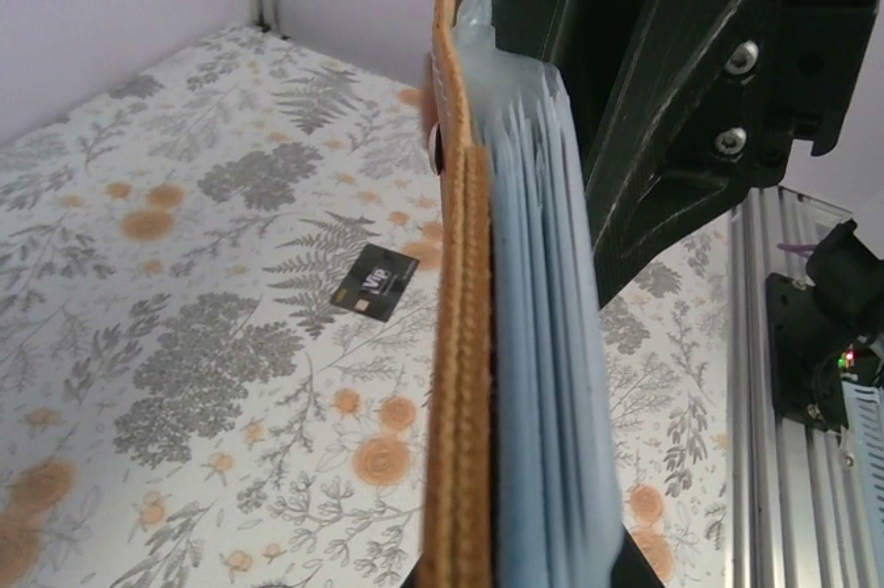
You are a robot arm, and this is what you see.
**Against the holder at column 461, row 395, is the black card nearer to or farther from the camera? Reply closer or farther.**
Farther.

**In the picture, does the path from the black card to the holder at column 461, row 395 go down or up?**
Down.

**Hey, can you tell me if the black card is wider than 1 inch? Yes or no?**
Yes.

